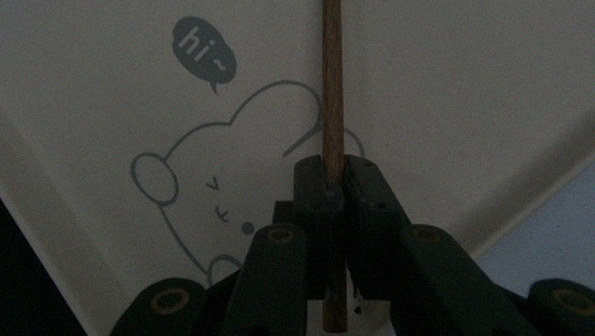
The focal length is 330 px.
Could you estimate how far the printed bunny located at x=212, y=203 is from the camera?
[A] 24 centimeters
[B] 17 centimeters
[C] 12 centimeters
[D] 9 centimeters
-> [C]
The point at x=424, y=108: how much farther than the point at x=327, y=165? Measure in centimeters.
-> 2 centimeters
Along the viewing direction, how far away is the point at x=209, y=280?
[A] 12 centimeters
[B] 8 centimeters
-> [A]
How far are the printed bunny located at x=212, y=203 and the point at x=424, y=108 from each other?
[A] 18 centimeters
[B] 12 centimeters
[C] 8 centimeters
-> [C]
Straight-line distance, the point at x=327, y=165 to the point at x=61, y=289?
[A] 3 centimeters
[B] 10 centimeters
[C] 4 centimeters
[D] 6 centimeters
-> [B]
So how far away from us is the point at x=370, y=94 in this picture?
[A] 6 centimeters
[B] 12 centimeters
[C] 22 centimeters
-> [B]
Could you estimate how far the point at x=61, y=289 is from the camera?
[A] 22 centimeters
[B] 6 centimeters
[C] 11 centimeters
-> [C]
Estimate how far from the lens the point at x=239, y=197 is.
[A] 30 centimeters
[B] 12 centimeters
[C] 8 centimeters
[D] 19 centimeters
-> [B]
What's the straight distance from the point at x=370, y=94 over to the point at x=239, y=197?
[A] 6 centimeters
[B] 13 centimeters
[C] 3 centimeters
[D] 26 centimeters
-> [A]
